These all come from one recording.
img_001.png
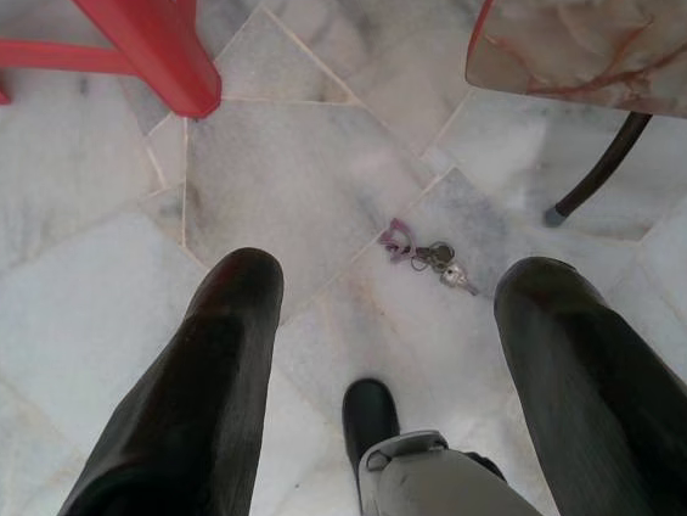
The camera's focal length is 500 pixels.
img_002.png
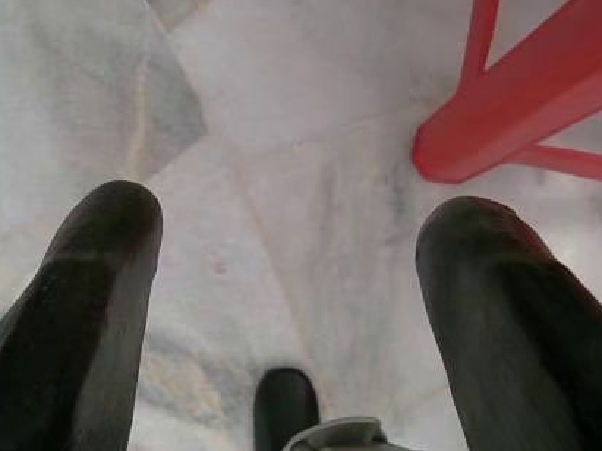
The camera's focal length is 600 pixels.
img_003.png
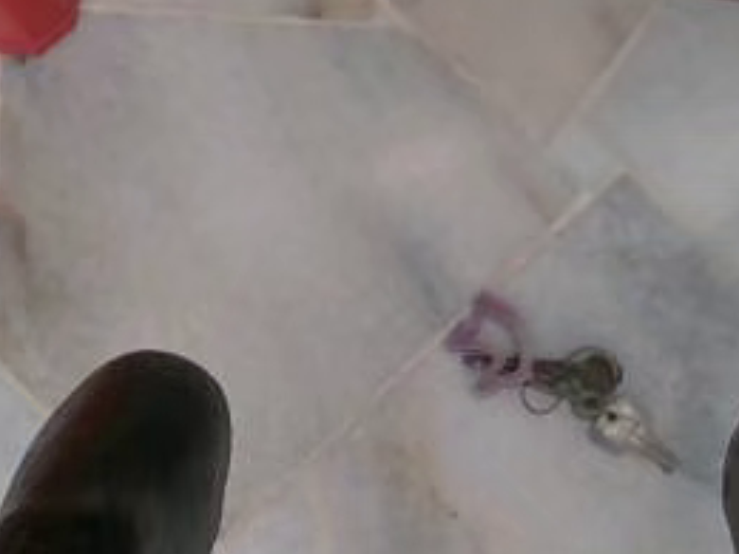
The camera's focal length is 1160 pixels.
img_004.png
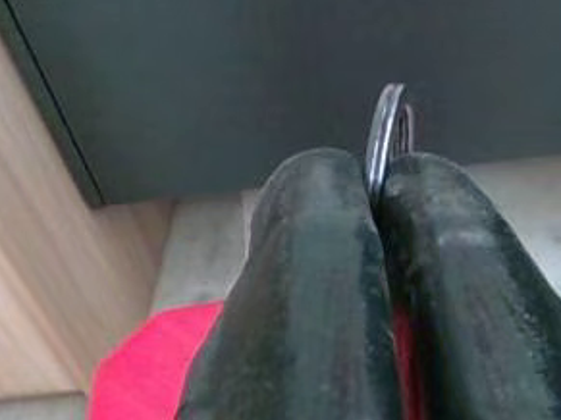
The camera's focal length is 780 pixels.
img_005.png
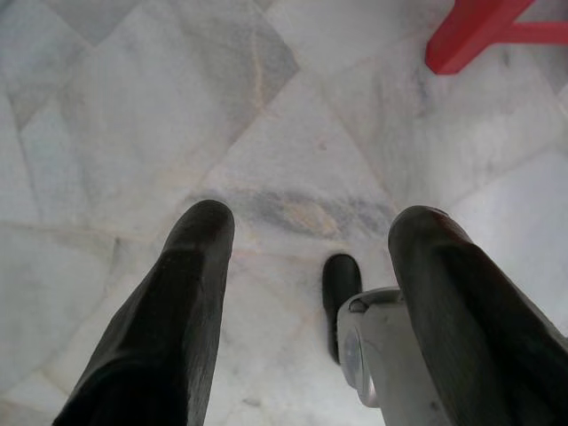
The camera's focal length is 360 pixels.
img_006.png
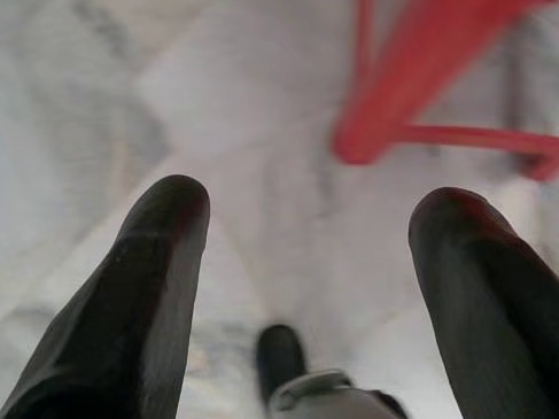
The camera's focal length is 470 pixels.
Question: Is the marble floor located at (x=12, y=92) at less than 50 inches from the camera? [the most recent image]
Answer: yes

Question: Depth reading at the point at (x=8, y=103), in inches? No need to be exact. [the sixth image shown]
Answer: 30

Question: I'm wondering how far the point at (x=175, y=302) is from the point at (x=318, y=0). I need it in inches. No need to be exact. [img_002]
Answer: 16

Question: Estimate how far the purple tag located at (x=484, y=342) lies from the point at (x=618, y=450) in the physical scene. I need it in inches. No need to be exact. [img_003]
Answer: 4

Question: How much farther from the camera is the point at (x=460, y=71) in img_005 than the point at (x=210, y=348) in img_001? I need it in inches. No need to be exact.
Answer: 24

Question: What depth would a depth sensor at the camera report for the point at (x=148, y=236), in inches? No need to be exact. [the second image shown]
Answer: 4

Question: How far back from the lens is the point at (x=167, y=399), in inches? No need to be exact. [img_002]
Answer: 25

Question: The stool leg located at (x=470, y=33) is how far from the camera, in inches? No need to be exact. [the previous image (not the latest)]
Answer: 22

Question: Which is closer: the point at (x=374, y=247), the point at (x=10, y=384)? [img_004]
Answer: point at (x=374, y=247)

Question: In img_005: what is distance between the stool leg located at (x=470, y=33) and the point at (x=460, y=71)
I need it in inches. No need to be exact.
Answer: 5

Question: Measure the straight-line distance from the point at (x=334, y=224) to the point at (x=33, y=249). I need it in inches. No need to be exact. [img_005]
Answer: 23

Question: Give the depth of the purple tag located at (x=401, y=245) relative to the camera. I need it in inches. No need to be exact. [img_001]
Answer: 26

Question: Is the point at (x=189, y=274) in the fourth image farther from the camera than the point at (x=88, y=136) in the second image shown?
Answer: yes

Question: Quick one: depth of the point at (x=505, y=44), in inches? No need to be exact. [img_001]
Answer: 15

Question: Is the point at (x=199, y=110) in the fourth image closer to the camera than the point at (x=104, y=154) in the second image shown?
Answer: no

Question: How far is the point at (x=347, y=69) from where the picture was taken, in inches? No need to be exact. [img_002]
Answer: 28

